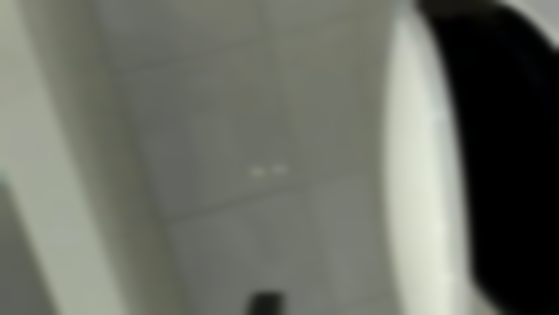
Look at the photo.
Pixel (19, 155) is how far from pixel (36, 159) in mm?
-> 4 mm
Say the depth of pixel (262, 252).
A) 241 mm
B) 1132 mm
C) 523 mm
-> C
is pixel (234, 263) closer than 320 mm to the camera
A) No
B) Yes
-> A
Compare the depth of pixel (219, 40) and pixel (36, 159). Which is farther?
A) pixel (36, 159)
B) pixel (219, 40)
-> B
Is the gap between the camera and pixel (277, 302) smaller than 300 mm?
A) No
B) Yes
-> B
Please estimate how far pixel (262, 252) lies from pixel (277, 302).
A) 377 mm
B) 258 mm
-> A
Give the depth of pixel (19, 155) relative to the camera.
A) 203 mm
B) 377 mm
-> A
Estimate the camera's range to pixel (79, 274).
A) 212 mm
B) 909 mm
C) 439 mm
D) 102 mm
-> A
